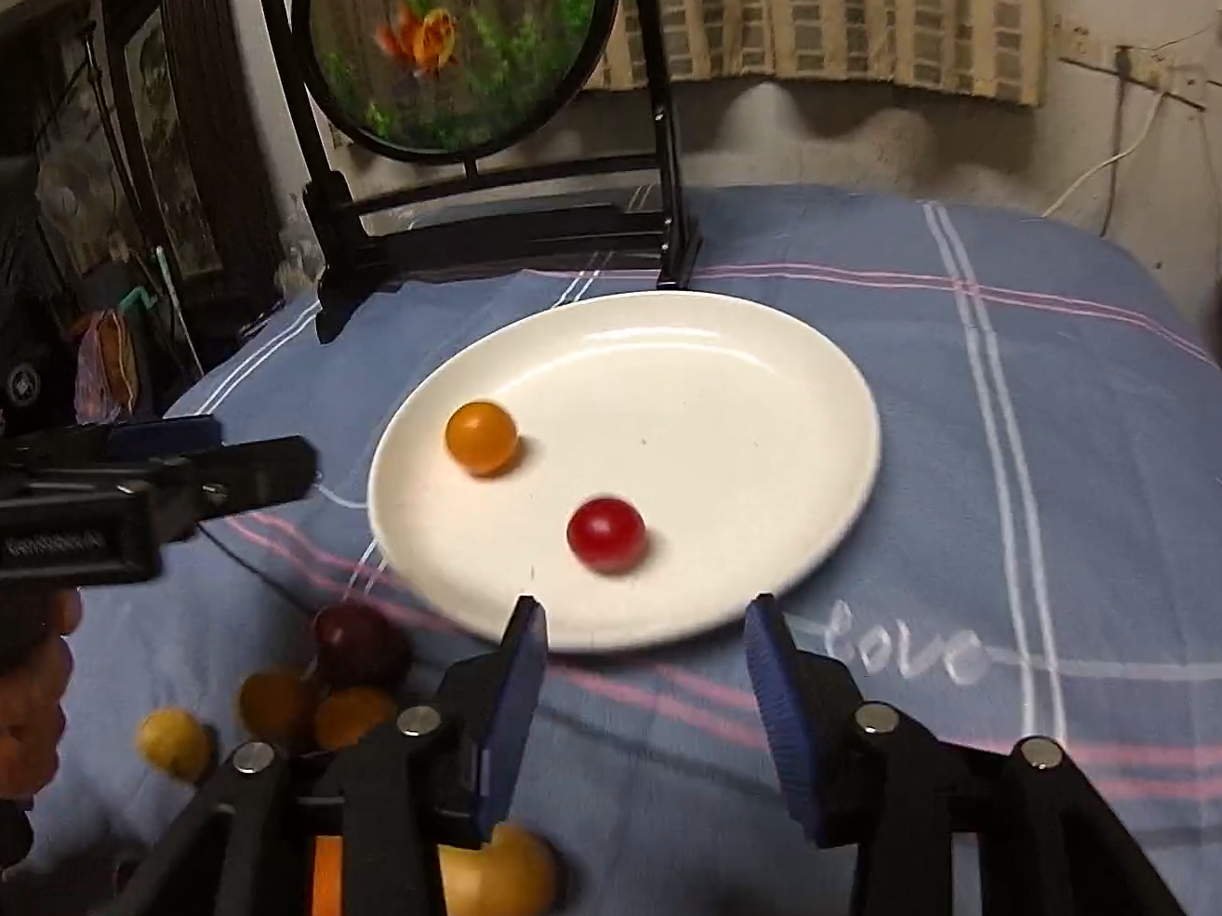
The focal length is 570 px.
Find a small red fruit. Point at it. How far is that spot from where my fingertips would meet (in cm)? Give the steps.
Where the fingertips would meet: at (653, 623), depth ≈ 12.9 cm
Small red fruit: at (604, 532), depth ≈ 22.7 cm
Ahead = object depth − fingertip depth = 22.7 − 12.9 = 9.8 cm
Right of the fingertips ≈ -1.8 cm
Down from the fingertips ≈ -1.0 cm
Distance = √(ahead² + right² + down²) = √(9.8² + (-1.8)² + (-1.0)²) = 10.0 cm
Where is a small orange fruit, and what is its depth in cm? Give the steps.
Location: (482, 436)
Edges: (465, 405), (501, 476)
Span in pixels = √((501 − 465)² + (476 − 405)²) = 80 px
True span ≈ 4.2 cm
Distance = focal length × true span / span in pixels = 570 × 4.2 / 80 = 29.9 cm
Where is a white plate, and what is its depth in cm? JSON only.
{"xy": [703, 378], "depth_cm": 33.2}
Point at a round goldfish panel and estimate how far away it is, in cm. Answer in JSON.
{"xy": [457, 16], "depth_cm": 32.5}
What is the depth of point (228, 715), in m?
0.210
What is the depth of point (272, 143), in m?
1.152
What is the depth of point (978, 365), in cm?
29.9
